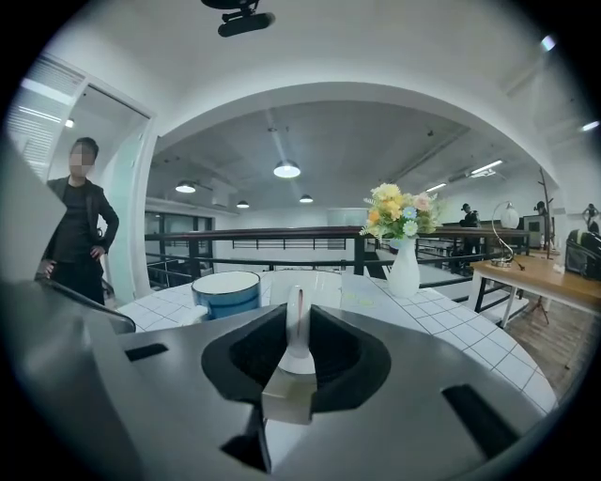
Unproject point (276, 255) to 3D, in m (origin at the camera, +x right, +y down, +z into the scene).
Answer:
(-1.026, 0.730, 5.989)

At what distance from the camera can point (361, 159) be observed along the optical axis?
3.877m

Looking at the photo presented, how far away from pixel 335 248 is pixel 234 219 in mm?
4662

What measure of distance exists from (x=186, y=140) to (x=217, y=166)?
1.405 m

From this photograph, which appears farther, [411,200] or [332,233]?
[332,233]

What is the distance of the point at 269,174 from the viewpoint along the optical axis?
465.4 centimetres

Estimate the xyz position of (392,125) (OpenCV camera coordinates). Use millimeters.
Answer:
(2060, -2512, 2333)

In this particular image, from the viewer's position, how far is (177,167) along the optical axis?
325.1 centimetres

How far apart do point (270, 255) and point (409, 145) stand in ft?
20.312

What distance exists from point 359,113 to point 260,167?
10.377 feet

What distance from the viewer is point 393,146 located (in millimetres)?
3047

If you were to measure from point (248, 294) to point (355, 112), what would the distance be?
136.04 inches

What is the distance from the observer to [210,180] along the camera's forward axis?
3.970m

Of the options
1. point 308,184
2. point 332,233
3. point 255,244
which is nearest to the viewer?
point 332,233

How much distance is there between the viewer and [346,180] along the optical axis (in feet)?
16.436

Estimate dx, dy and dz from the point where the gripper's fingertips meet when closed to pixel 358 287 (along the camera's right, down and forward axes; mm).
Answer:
(224, 132, 392)

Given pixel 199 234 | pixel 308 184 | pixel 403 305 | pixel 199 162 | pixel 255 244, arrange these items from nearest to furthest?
pixel 403 305
pixel 199 234
pixel 199 162
pixel 308 184
pixel 255 244

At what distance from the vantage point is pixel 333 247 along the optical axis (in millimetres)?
5682

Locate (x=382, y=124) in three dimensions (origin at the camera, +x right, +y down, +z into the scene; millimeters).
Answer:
(1811, -2507, 2375)

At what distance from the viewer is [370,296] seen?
41.4 centimetres

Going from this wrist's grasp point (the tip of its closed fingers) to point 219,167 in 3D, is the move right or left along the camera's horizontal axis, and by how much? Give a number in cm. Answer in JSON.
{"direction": "left", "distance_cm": 253.1}

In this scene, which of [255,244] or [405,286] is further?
[255,244]

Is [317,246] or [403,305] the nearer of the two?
[403,305]

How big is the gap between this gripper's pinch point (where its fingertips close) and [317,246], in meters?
5.749

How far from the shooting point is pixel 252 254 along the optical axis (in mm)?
6084

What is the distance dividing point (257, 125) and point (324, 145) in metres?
1.740

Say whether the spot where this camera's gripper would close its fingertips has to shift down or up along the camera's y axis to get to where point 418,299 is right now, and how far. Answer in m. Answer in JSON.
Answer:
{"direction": "down", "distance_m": 0.137}
